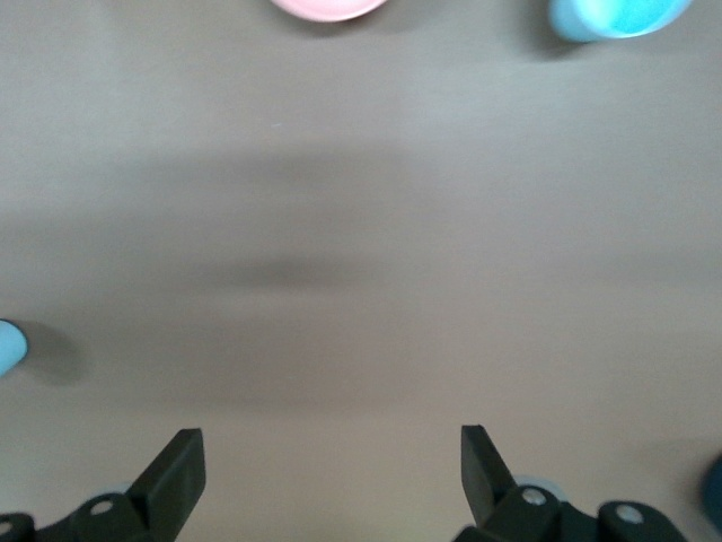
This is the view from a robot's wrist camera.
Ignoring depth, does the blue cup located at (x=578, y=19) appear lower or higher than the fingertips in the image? higher
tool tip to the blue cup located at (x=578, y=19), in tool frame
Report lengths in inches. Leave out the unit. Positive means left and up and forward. [-6.9, 9.1, 7.5]
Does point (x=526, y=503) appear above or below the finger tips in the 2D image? below
